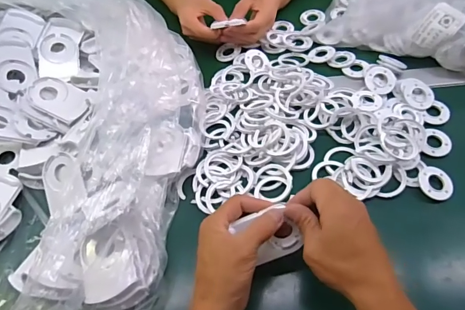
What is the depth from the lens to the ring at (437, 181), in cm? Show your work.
Opposite edges: (435, 167), (435, 201)
Physical span across the view ≈ 4.3 cm
Span in the image = 201 − 167 = 34 px
Focal length ≈ 380 px
Depth = focal length × physical span ÷ span in the image = 380 × 4.3 ÷ 34 = 48.1 cm
